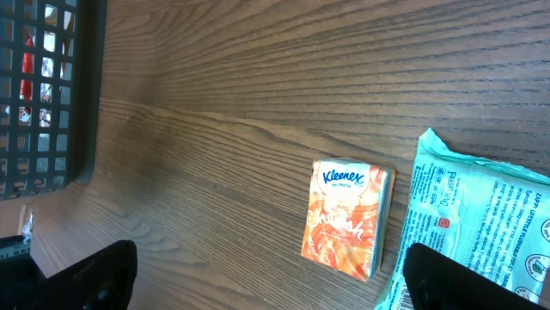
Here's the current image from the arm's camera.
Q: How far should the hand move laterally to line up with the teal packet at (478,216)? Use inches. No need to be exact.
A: About 4in to the right, I think.
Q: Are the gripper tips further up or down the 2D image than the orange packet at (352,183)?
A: The gripper tips are further down in the 2D image.
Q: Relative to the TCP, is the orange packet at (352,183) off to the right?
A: yes
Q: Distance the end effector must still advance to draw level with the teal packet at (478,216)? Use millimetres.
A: I'd say 46mm.
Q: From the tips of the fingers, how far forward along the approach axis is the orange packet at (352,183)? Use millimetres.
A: 85mm more.
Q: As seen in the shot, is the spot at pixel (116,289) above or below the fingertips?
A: The spot at pixel (116,289) appears below the fingertips in the shot.
